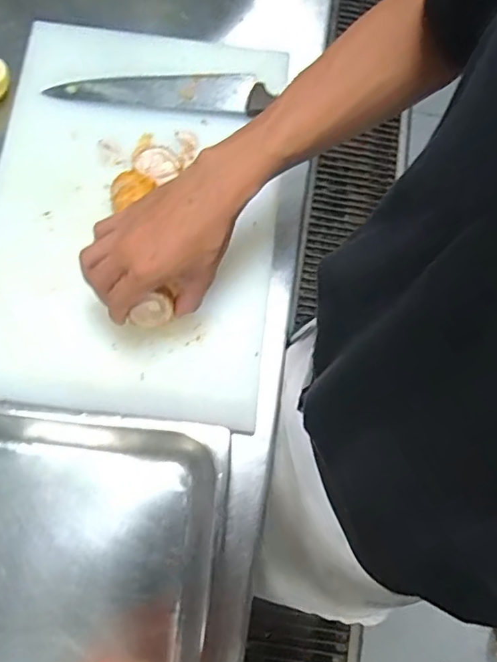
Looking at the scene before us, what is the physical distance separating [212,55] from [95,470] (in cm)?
50.5

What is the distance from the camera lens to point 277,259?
0.595m

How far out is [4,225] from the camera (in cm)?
55.2

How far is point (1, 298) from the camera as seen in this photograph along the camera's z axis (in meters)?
0.547

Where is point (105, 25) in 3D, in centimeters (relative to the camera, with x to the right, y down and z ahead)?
(-17.7, -37.4, 67.3)

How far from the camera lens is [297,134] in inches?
16.82

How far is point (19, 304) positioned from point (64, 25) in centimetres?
35.2

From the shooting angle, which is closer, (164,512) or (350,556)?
(350,556)

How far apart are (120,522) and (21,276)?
10.90 inches

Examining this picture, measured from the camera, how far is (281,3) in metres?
0.726

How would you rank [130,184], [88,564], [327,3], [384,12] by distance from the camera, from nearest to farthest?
[384,12], [88,564], [130,184], [327,3]

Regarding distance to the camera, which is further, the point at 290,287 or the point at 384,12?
the point at 290,287

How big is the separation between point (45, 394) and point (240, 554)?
0.246 meters

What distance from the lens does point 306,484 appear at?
473 mm

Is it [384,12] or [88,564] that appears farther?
[88,564]

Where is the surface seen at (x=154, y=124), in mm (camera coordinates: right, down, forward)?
(-108, -232, 616)

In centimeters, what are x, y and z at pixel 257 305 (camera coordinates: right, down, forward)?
(0.8, -2.6, 56.8)

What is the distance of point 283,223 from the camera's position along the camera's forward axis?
24.61 inches

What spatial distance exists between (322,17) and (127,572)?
70.2cm

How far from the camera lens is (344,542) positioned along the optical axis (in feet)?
1.429

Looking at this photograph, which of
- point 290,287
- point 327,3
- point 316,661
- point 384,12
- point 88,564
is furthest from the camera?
point 316,661

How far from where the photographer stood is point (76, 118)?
0.615m

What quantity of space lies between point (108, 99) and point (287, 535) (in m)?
0.521
